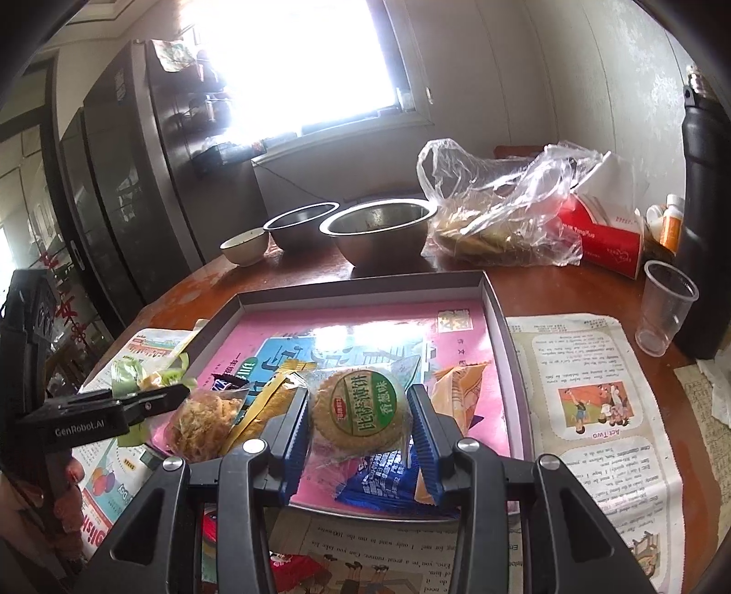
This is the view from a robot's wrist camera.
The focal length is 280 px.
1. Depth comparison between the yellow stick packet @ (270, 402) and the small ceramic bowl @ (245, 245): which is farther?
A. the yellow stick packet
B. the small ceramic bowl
B
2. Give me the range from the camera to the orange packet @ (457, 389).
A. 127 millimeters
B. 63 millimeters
A
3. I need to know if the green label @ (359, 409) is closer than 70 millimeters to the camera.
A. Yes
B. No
B
